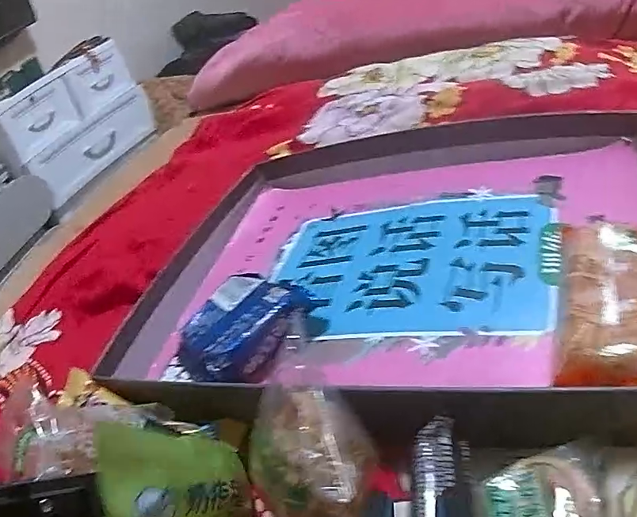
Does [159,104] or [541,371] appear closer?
[541,371]

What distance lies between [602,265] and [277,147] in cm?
37.5

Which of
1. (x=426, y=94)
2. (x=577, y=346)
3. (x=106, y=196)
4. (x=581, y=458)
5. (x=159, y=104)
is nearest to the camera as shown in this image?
(x=581, y=458)

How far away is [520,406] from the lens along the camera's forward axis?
13.7 centimetres

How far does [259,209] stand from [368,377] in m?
0.21

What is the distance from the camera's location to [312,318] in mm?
255

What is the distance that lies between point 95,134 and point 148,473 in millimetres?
1653

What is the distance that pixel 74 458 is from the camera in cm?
16.7

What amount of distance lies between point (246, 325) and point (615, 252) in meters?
0.17

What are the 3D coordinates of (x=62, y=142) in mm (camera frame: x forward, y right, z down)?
(1425, -849, -424)

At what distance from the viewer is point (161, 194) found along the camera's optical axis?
1.817 ft

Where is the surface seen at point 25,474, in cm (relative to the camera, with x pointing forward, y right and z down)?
(15.5, -12.1, 7.4)

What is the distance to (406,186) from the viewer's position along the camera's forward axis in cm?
33.3

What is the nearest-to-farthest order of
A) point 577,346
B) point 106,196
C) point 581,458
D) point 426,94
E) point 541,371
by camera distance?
point 581,458 < point 577,346 < point 541,371 < point 426,94 < point 106,196

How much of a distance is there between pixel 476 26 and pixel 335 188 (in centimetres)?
39.8

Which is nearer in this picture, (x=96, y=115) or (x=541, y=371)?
(x=541, y=371)

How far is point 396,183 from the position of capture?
1.122 feet

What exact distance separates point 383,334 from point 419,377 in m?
0.04

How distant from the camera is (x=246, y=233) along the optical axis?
1.205 feet

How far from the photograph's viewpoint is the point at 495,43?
1.770 feet

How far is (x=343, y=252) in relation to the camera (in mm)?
295

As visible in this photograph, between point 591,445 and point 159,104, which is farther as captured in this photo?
point 159,104

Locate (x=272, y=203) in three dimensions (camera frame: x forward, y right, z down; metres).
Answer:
(0.389, -0.037, -0.045)
